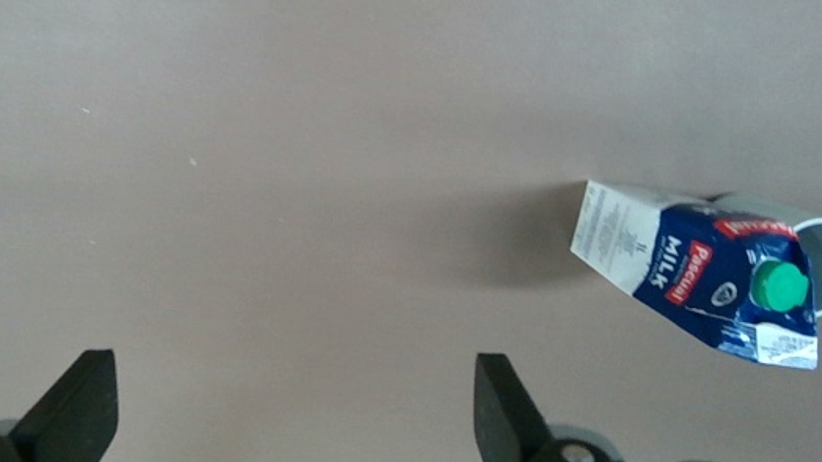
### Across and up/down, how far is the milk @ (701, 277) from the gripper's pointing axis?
right 10.2 in, down 1.6 in

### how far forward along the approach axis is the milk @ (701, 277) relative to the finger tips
9.6 in

